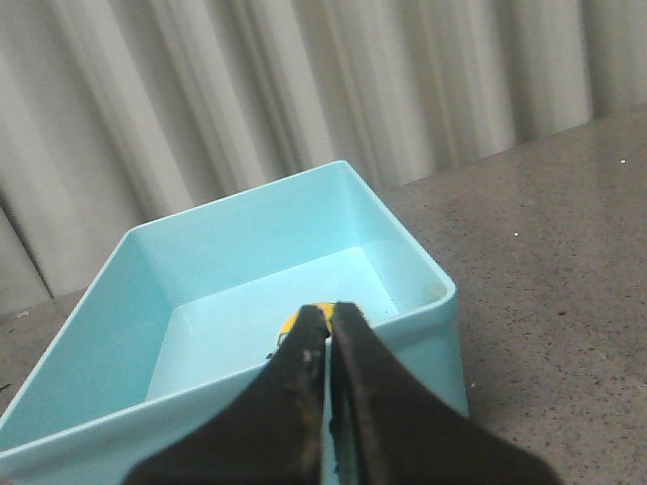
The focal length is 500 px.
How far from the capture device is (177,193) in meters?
0.681

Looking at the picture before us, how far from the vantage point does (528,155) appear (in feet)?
2.259

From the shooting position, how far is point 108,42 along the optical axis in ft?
2.010

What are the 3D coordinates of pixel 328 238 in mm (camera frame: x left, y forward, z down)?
(-4, 542, 18)

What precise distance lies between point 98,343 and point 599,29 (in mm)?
723

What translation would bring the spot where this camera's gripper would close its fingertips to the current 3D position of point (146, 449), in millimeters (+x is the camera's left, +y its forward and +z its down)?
(86, 127, 77)

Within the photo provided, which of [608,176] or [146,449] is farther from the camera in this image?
[608,176]

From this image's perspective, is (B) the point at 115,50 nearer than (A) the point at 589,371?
No

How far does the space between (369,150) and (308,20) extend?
196mm

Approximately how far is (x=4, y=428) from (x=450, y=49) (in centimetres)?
64.8

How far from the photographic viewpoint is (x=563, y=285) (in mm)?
398

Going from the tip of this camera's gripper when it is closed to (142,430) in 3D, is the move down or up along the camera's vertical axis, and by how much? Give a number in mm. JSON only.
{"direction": "down", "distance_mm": 65}

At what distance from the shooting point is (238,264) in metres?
0.534

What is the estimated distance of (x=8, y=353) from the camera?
57.0cm

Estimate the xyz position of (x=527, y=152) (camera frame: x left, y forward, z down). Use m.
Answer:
(-0.284, 0.702, -0.099)

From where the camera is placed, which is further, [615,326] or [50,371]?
[615,326]

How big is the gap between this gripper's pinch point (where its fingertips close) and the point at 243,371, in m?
0.129

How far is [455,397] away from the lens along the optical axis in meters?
0.266

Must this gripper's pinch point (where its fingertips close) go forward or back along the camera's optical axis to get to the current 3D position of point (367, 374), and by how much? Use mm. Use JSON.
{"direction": "back", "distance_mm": 38}

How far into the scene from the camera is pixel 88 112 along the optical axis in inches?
25.48

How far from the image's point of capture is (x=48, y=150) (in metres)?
0.629

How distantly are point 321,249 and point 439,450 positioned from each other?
19.23 inches

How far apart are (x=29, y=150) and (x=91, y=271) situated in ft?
0.581

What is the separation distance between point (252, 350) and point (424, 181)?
1.263ft

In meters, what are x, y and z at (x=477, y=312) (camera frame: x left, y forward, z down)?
(-0.121, 0.396, 0.071)

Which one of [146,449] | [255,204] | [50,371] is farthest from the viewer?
[255,204]

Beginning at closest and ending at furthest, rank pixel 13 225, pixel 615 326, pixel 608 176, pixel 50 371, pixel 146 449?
pixel 146 449
pixel 50 371
pixel 615 326
pixel 608 176
pixel 13 225
